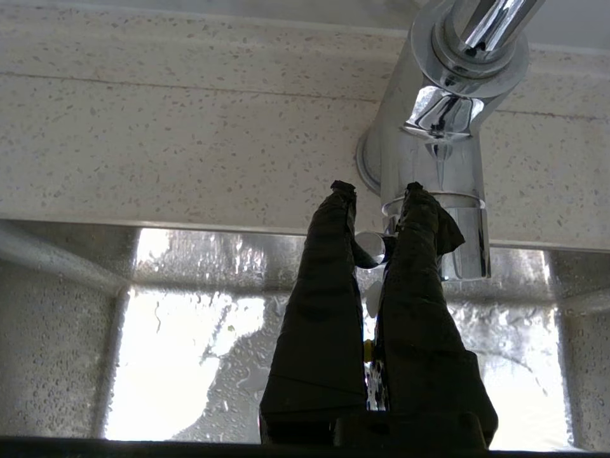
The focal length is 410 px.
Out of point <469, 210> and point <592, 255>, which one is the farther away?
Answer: The farther one is point <592, 255>.
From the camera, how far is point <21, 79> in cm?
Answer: Approximately 25.0 cm.
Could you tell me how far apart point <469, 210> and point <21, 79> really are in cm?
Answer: Looks like 26.2 cm.
